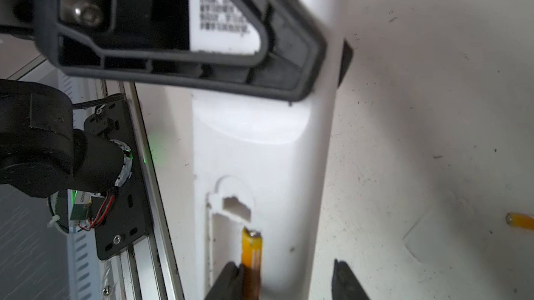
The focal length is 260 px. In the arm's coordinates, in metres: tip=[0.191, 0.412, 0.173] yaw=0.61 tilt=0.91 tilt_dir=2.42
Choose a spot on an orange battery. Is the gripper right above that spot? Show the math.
Orange battery: at (251, 237)
Going straight down, the gripper lands at: (284, 273)
Offset right in the picture ≈ -0.007 m
Offset up in the picture ≈ 0.011 m
Picture right, in the arm's axes = (cos(yaw), sin(yaw)) = (cos(0.61), sin(0.61)) = (0.820, 0.573)
Picture up, in the arm's axes = (-sin(yaw), cos(yaw)) = (-0.573, 0.820)
Move = offset right · picture right + offset up · picture up = -0.007 · (0.820, 0.573) + 0.011 · (-0.573, 0.820) = (-0.012, 0.005) m
Goal = tip + move = (0.191, 0.412) + (-0.012, 0.005) = (0.179, 0.417) m
Length of the move = √((-0.012)² + 0.005²) = 0.013 m
Lined up (within 0.02 m)? 0.013 < 0.02, so yes
